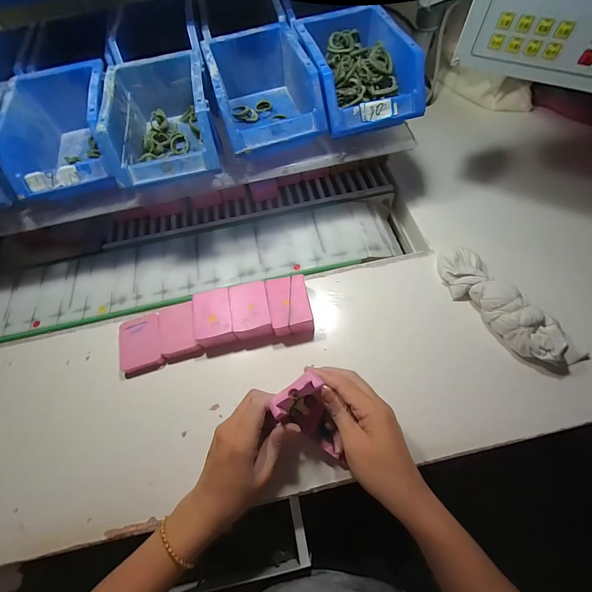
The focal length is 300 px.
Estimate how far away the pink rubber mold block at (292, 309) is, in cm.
39.5
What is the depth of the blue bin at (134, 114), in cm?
38.0
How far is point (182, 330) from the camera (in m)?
0.388
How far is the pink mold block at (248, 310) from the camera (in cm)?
39.4
